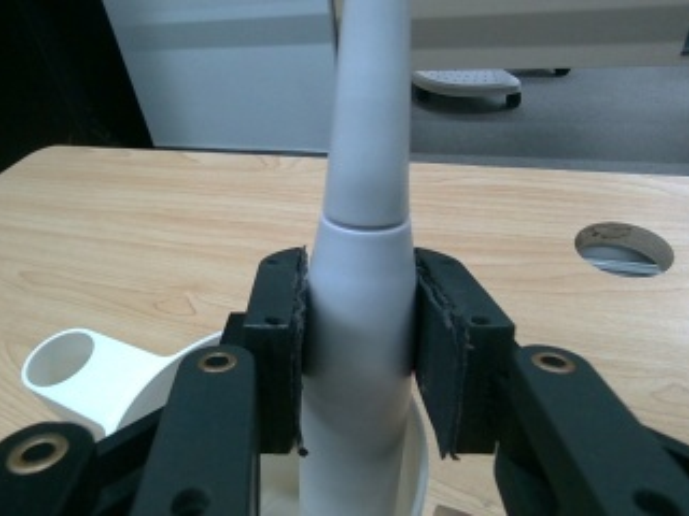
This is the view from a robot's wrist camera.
Query: Depth reading at point (237, 364)?
[1] 16.3 centimeters
[2] 6.8 centimeters
[3] 10.5 centimeters
[4] 4.4 centimeters
Result: 2
Query: Quick one: depth of the white toothbrush handle @ (360, 312)?
[1] 8.7 centimeters
[2] 12.5 centimeters
Result: 1
Query: What's the z-distance of point (29, 213) from the camera?
[1] 22.5 centimeters
[2] 116.4 centimeters
[3] 67.2 centimeters
[4] 38.9 centimeters
Result: 4
Query: Determine whether point (298, 95) or point (102, 411) is closer to the camera.
[1] point (102, 411)
[2] point (298, 95)
Result: 1
Query: Looking at this photo, would you say point (289, 435) is nearer to the camera than point (627, 250)?
[1] Yes
[2] No
Result: 1
Query: Work out how far point (360, 252) is from the camera's viewpoint.
[1] 8.6 centimeters
[2] 16.1 centimeters
Result: 1
